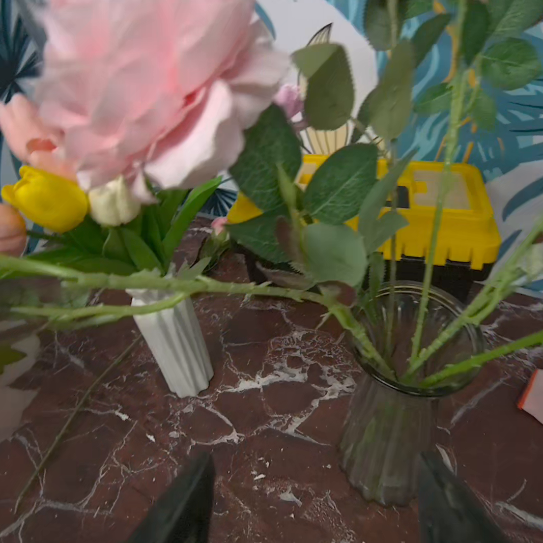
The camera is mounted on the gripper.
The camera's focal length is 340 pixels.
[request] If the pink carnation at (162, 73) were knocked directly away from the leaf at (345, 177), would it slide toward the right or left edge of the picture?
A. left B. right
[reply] A.
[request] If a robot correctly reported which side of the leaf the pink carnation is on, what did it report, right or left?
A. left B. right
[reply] A.
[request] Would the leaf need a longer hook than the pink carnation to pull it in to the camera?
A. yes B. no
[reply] A.
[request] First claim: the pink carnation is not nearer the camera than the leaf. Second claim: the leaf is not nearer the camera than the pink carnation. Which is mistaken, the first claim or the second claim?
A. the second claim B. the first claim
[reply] B.
